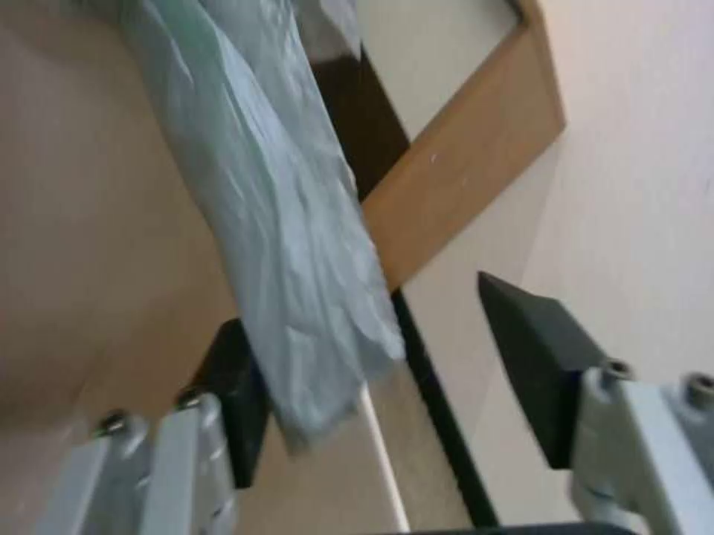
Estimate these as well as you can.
Can you tell how far point 626,131 is from the camera? Use a full sentence.
Looking through the camera, point 626,131 is about 0.575 meters away.

Is the camera closer to point 510,151 than to point 414,44?
No.

What distance separates point 604,234 from the camera? Use a full sentence.
Measured from the camera, point 604,234 is 0.589 meters away.

Taking depth into account, what's the distance between point 635,67 and point 604,234? Tell me briefly.
Straight-line distance, point 635,67 to point 604,234: 0.202 meters.

what is distance of point 584,295 to the camera
Use a full sentence.
The distance between the lens and point 584,295 is 0.604 meters.

Estimate how far from the lens point 635,67 is. Use a full sentence.
From the viewpoint of this photo, point 635,67 is 0.570 meters away.

From the camera, how far is point 643,52? Use a full sentence.
Point 643,52 sits 0.565 meters from the camera.

